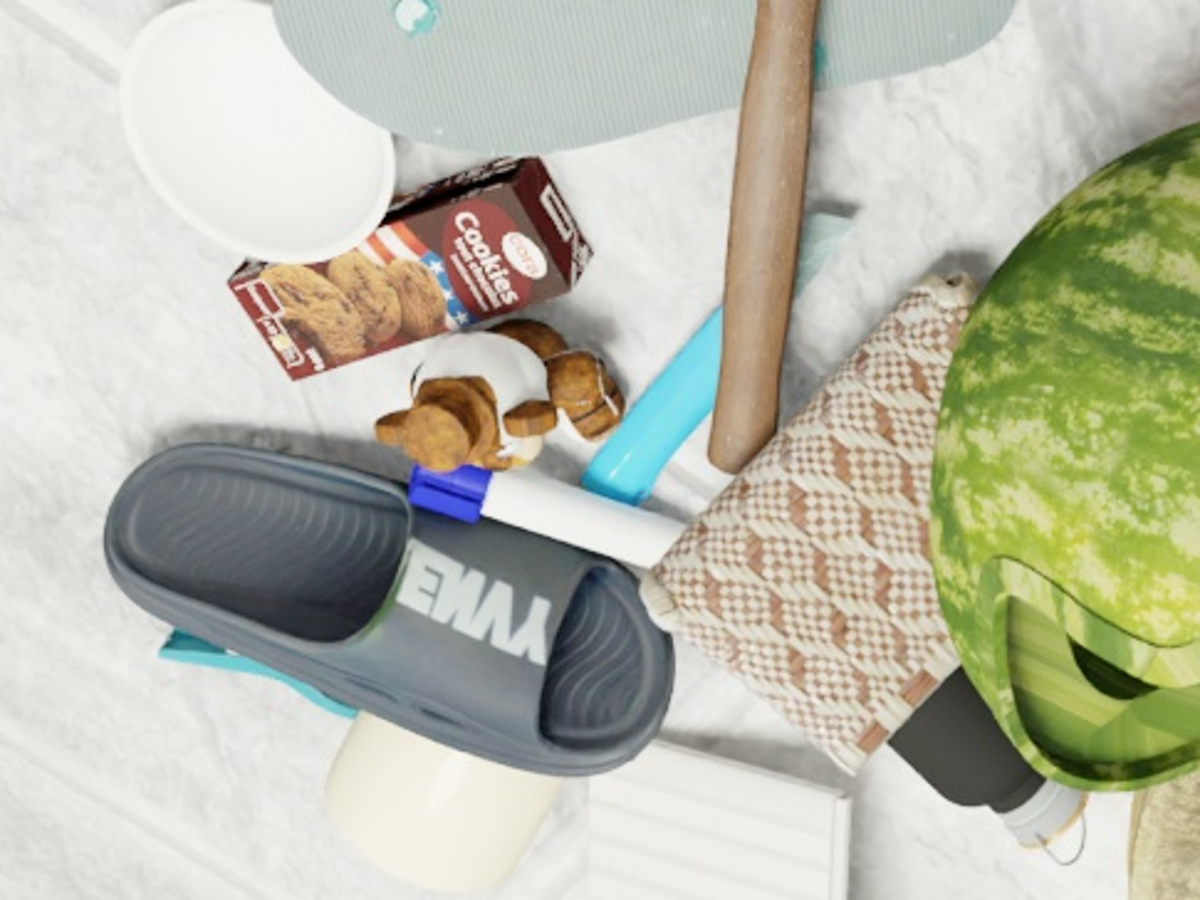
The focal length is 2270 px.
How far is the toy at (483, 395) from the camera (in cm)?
92.3
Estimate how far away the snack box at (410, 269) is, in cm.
93.2
